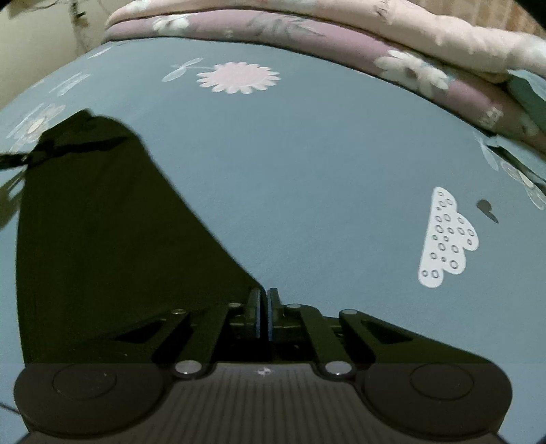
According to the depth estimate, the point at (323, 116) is 11.9 in from the camera.
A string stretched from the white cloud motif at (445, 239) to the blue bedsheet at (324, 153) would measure 6.1 in.
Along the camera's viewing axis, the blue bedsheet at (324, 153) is 10.2 in out.
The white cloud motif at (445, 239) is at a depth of 8.0 in.
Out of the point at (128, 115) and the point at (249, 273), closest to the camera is the point at (249, 273).
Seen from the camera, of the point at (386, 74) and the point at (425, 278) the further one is the point at (386, 74).
